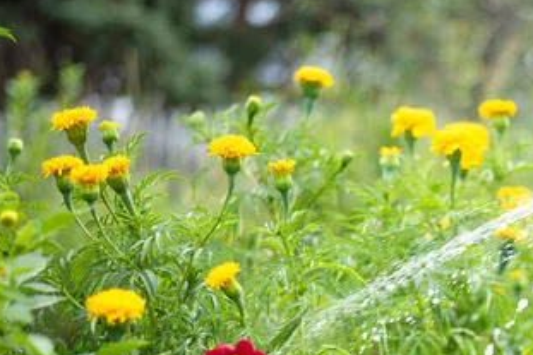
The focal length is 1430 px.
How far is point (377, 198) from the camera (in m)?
1.422
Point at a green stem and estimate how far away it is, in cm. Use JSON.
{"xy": [208, 235], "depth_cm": 122.3}
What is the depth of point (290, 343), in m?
1.260
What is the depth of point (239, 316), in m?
1.254
